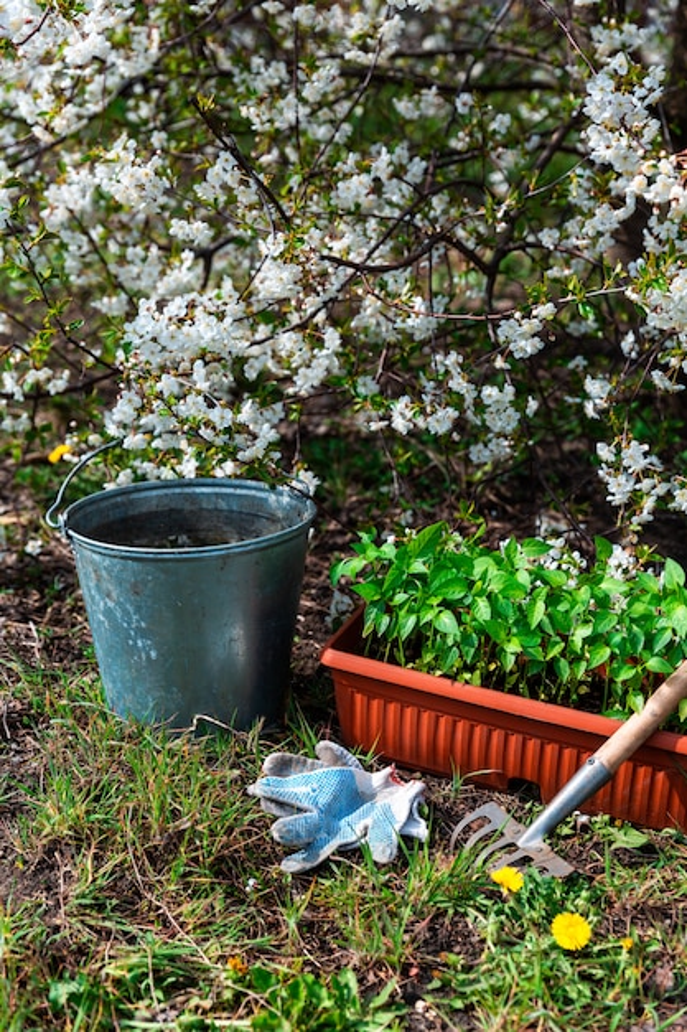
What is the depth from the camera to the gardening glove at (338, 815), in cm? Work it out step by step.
Edges: (247, 791), (424, 791)
Actual span across the view ~ 35.3 cm
Span in the image = 424 - 247 = 177 px
Focal length ~ 1090 px
Depth = focal length * actual span / span in the image = 1090 * 35.3 / 177 = 217.4 cm
